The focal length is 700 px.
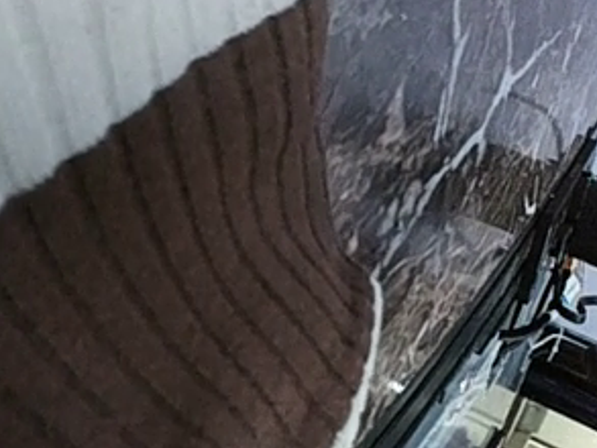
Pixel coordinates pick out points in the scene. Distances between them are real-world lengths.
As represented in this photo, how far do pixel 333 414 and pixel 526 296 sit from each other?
37.8cm

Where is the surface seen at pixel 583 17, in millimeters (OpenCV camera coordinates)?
(167, -117, 371)

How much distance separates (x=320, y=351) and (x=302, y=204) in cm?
2.4

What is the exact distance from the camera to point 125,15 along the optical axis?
0.234ft

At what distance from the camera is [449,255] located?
0.247 meters

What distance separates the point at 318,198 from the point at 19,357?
0.060 m

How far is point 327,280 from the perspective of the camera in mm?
115

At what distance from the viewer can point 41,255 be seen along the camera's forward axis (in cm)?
6.9

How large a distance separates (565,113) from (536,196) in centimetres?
5.6

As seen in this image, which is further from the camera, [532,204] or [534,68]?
[532,204]

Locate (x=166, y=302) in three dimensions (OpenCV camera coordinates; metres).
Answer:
(-0.017, 0.010, 0.087)

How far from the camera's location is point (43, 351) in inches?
2.80

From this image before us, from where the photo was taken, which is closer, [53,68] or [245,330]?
[53,68]

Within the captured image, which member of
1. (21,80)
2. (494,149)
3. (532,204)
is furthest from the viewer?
(532,204)

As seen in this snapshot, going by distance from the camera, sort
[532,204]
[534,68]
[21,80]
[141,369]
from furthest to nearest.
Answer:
[532,204]
[534,68]
[141,369]
[21,80]

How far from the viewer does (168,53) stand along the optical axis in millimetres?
78

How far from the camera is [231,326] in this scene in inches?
3.83

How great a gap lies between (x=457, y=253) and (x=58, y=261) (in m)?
0.209

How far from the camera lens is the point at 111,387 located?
7.9 cm

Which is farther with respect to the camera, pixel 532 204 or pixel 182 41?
pixel 532 204

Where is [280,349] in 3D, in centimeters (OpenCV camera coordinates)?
(-0.3, 1.9, 10.5)

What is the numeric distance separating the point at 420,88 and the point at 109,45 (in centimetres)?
10.8

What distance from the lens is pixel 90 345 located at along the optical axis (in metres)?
0.077
